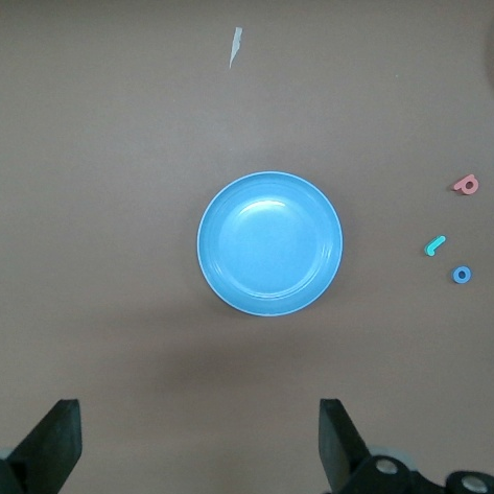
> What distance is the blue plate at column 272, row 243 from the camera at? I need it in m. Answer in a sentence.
The blue plate at column 272, row 243 appears at a camera distance of 0.568 m.
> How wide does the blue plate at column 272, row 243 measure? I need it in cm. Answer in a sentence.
The real width of the blue plate at column 272, row 243 is roughly 19.9 cm.
